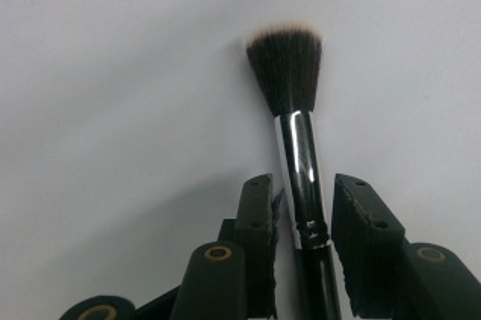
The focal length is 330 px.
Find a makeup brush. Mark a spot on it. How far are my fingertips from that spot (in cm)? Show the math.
Where the fingertips would meet: at (303, 203), depth ≈ 11.4 cm
Makeup brush: at (285, 47), depth ≈ 9.9 cm
Forward = object depth - fingertip depth = 9.9 - 11.4 = -1.5 cm
Right of the fingertips ≈ -0.7 cm
Down from the fingertips ≈ -4.8 cm
Straight-line distance = sqrt(forward^2 + right^2 + down^2) = sqrt((-1.5)^2 + (-0.7)^2 + (-4.8)^2) = 5.1 cm
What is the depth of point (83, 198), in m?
0.120
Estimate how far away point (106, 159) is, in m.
0.121
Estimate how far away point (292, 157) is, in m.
0.099
